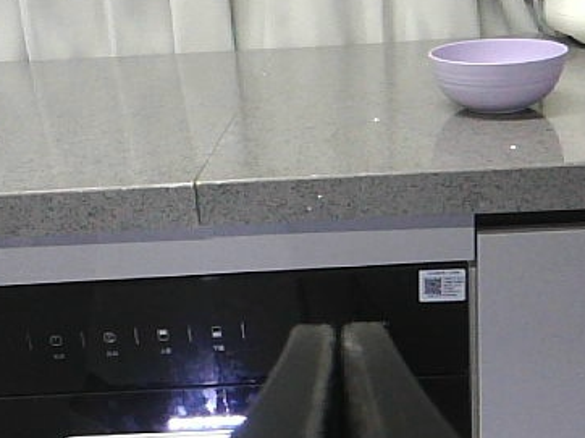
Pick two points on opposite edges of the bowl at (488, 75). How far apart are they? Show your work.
Actual size ≈ 11.3 cm
Opposite edges: (437, 75), (558, 75)
Apparent size = 558 − 437 = 121 px
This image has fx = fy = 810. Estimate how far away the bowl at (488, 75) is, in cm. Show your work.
Depth = focal length × actual size ÷ apparent size = 810 × 11.3 ÷ 121 = 75.6 cm
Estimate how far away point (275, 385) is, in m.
0.10
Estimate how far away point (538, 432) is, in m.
0.74
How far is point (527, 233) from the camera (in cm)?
67.4
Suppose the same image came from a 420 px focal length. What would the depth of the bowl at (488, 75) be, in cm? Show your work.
Depth = focal length × actual size ÷ apparent size = 420 × 11.3 ÷ 121 = 39.2 cm
